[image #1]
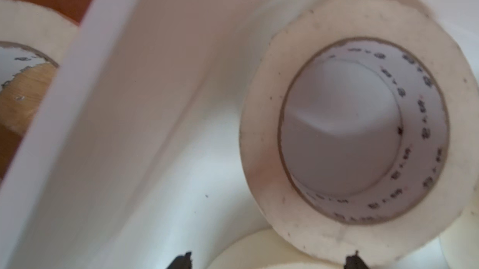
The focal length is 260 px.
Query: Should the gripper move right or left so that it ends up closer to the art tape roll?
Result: right
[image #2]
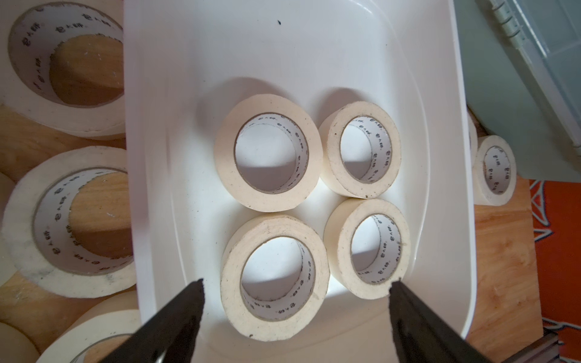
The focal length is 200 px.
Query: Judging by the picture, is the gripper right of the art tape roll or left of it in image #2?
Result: right
